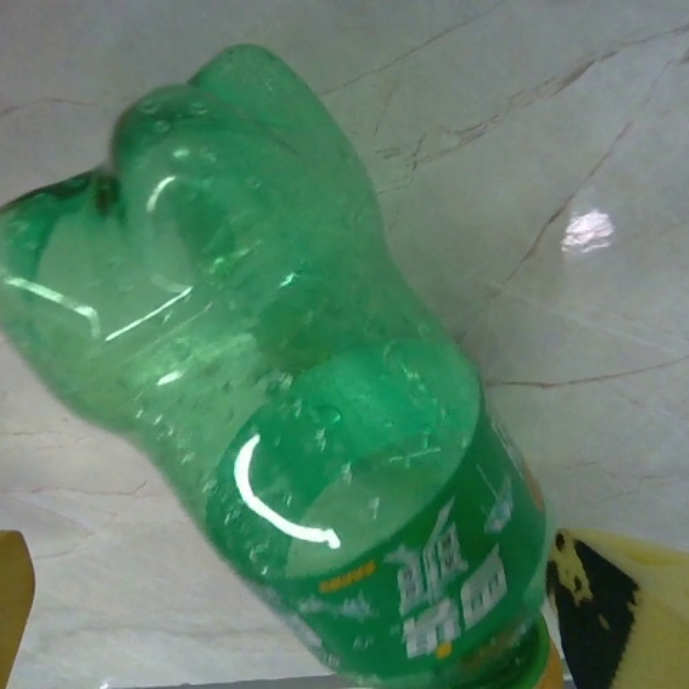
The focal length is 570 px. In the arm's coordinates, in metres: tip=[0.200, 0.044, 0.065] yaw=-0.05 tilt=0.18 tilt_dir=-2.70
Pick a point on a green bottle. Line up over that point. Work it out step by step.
Green bottle: pixel (286, 431)
Spot straight below the gripper: (287, 559)
Offset right in the picture ≈ 0.000 m
Offset up in the picture ≈ 0.025 m
Picture right, in the arm's axes = (cos(yaw), sin(yaw)) = (cos(-0.05), sin(-0.05)) = (0.999, -0.050)
Picture up, in the arm's axes = (-sin(yaw), cos(yaw)) = (0.050, 0.999)
Move = offset right × picture right + offset up × picture up = 0.000 × (0.999, -0.050) + 0.025 × (0.050, 0.999) = (0.001, 0.025) m
Goal = tip + move = (0.200, 0.044) + (0.001, 0.025) = (0.201, 0.069) m
Length of the move = √(0.001² + 0.025²) = 0.025 m
Lined up before the move (within 0.02 m)? 0.025 ≥ 0.02, so no
